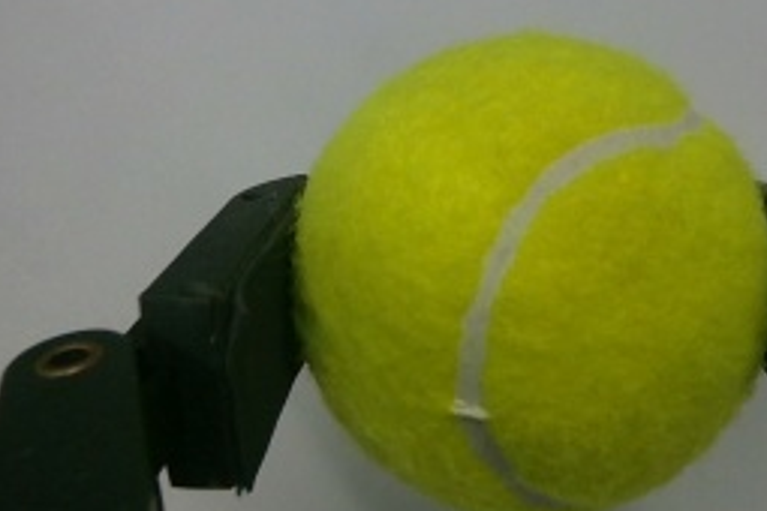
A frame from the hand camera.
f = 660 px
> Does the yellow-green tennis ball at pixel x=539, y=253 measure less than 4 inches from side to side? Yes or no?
Yes.
